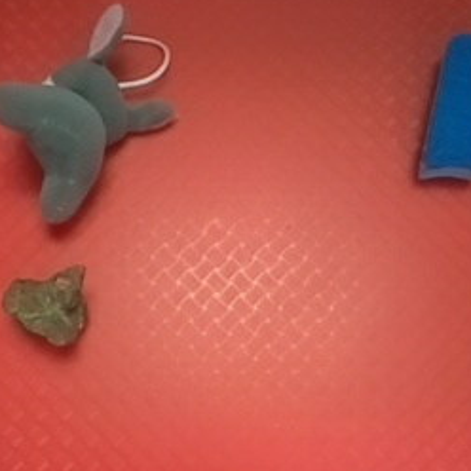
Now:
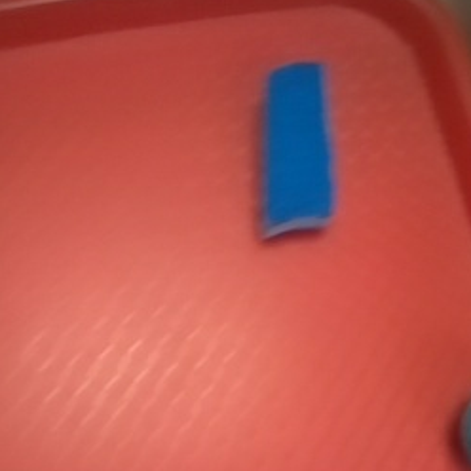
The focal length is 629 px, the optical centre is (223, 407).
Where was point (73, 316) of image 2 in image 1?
[247, 209]
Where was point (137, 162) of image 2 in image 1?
[326, 92]
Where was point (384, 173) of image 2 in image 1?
out of view
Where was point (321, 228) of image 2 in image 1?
[470, 181]
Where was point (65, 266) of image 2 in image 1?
[249, 167]
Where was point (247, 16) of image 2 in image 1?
out of view
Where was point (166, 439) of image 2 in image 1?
[301, 326]
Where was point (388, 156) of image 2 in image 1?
out of view
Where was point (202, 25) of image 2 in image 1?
out of view
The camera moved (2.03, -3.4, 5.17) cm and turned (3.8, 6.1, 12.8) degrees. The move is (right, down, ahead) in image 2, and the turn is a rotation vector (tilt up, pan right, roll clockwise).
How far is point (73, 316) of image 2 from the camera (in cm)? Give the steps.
Match in image 1: (247, 209)
Lens distortion: small
With the camera's turn undone = (247, 209) rotated by (-3.8, -6.1, -12.8) degrees = (141, 260)
Parallax in x = 141 − 73 = 68 px
Pixels from centre = 141 − 223 = -82 px
Depth = (focal length × move right − pixels from centre × move ahead) / parallax = (629 × 2.03 − (-82) × 5.17) / 68 = (1276.87 − (-423.94)) / 68 = 1700.81 / 68 = 25.0 cm
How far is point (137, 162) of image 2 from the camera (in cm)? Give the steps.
Match in image 1: (326, 92)
Lens distortion: too large to triangulate
Depth by eye ≈ 25.8 cm
